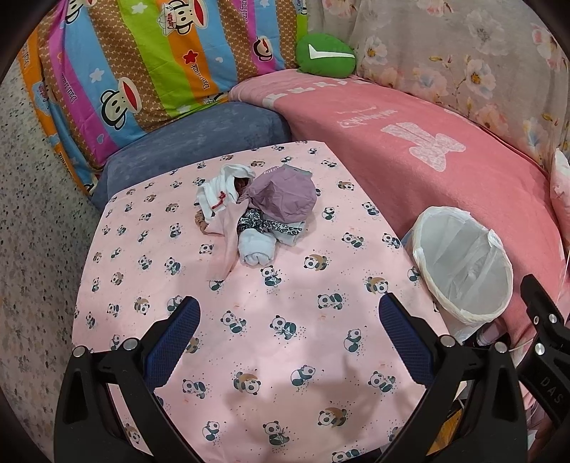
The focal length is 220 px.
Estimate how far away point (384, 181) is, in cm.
51.6
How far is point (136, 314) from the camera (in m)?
0.28
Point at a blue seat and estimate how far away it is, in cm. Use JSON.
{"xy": [216, 130], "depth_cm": 70.3}
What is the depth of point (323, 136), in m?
0.61
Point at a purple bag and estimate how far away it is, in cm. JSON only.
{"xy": [284, 192], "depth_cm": 29.9}
